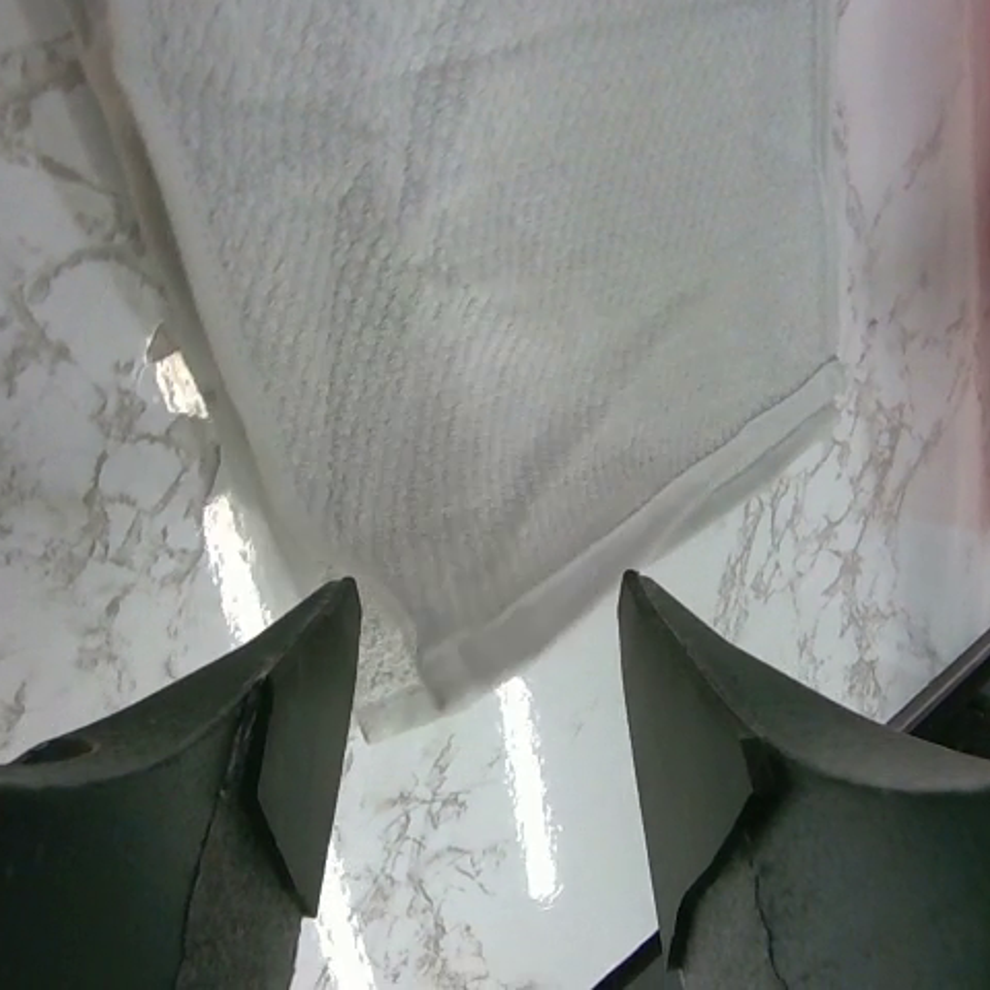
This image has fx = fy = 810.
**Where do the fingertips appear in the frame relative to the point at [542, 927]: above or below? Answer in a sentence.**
In the frame, the fingertips are above the point at [542, 927].

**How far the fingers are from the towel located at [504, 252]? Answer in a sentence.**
From the end effector fingertips to the towel it is 11.3 centimeters.

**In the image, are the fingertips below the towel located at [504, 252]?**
Yes.

